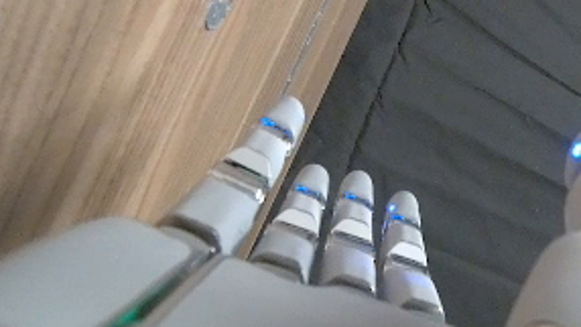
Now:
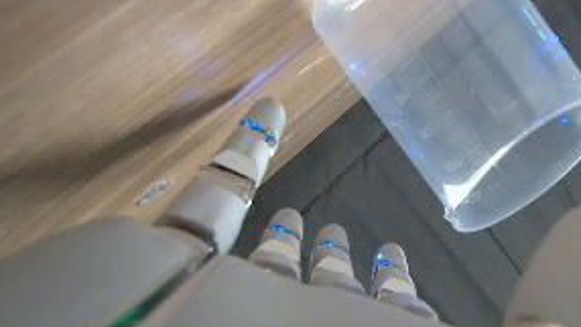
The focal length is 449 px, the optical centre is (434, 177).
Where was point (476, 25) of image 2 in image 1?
out of view
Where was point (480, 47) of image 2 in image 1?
out of view
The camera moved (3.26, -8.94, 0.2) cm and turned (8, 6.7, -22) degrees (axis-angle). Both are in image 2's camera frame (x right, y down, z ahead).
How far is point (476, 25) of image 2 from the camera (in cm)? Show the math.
In image 1: out of view, so can't triangulate
Estimated depth ≈ 14.6 cm
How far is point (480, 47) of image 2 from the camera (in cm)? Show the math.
In image 1: out of view, so can't triangulate
Estimated depth ≈ 14.6 cm
